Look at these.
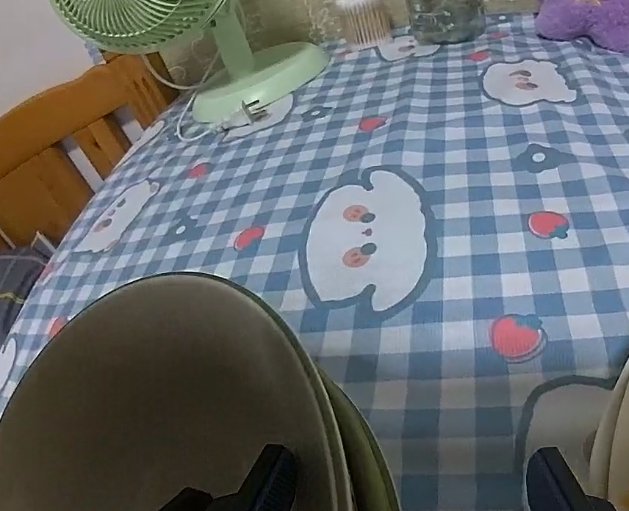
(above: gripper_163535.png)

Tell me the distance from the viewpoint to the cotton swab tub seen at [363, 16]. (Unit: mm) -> around 472 millimeters
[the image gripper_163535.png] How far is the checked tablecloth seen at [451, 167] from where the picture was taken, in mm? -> around 286 millimeters
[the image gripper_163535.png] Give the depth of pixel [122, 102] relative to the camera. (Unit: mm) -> around 666 millimeters
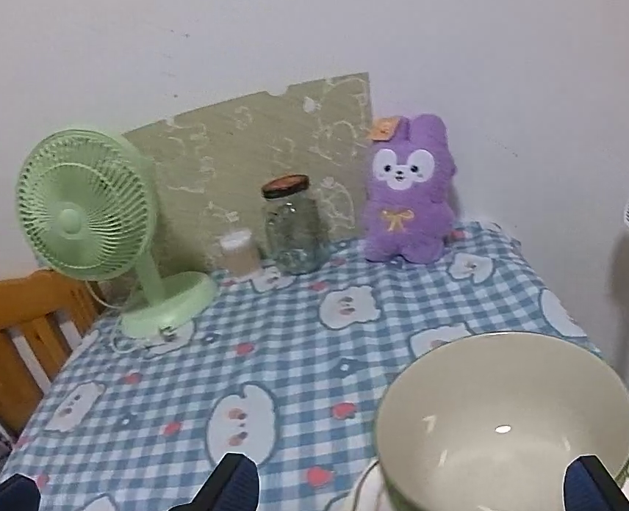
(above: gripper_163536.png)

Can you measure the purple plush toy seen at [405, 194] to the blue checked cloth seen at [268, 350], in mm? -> around 286 millimeters
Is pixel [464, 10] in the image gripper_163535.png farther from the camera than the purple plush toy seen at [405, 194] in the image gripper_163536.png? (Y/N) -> N
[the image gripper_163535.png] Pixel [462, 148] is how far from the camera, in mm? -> around 298 millimeters
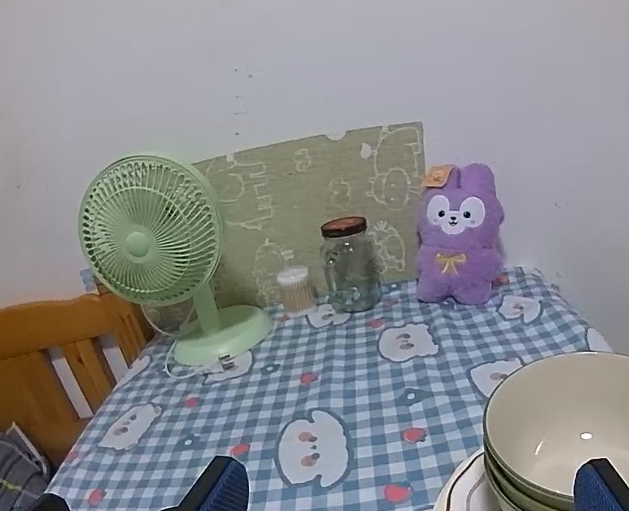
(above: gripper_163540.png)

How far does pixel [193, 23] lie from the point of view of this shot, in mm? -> around 695 millimeters
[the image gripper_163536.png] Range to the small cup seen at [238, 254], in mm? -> around 709 millimeters
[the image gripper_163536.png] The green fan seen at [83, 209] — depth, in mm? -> around 519 millimeters
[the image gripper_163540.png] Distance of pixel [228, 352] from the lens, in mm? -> around 665 millimeters
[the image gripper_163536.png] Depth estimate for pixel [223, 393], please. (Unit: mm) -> around 471 millimeters
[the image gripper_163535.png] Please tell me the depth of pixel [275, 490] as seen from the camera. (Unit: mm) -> around 95 millimeters
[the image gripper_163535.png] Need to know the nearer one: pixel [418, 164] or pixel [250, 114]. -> pixel [418, 164]
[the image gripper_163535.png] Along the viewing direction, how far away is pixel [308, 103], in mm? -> around 432 millimeters
